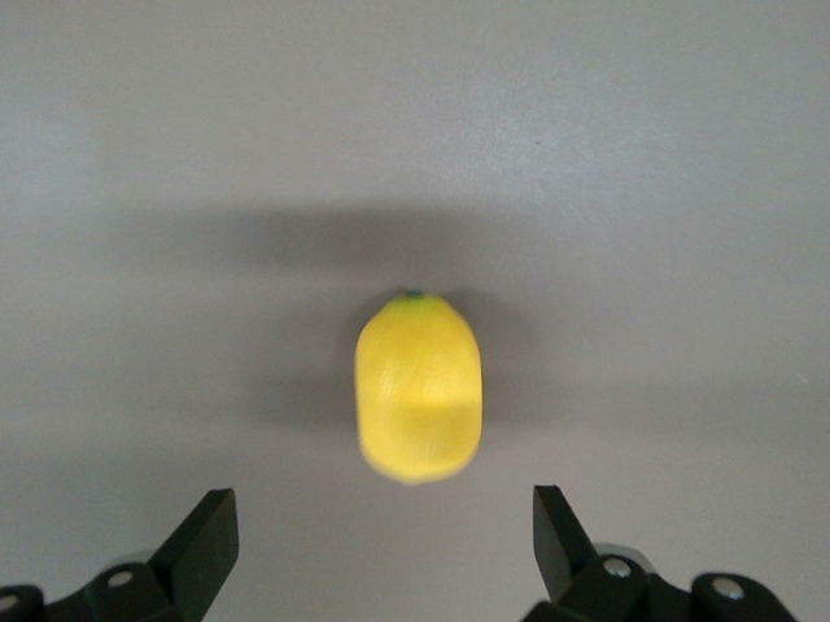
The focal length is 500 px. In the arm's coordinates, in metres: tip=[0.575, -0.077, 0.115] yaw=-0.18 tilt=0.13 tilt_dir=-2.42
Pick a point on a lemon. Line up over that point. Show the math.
Lemon: at (416, 355)
Going straight down, the gripper lands at: (400, 429)
Gap right in the picture ≈ 0.007 m
Gap up in the picture ≈ 0.031 m
Picture right, in the arm's axes = (cos(yaw), sin(yaw)) = (cos(-0.18), sin(-0.18)) = (0.984, -0.179)
Picture up, in the arm's axes = (-sin(yaw), cos(yaw)) = (0.179, 0.984)
Move = gap right * picture right + gap up * picture up = 0.007 * (0.984, -0.179) + 0.031 * (0.179, 0.984) = (0.012, 0.029) m
New position = tip + move = (0.575, -0.077) + (0.012, 0.029) = (0.587, -0.048) m
Distance to move = sqrt(0.012^2 + 0.029^2) = 0.031 m
Already lined up (within 0.02 m)? 0.031 >= 0.02, so no
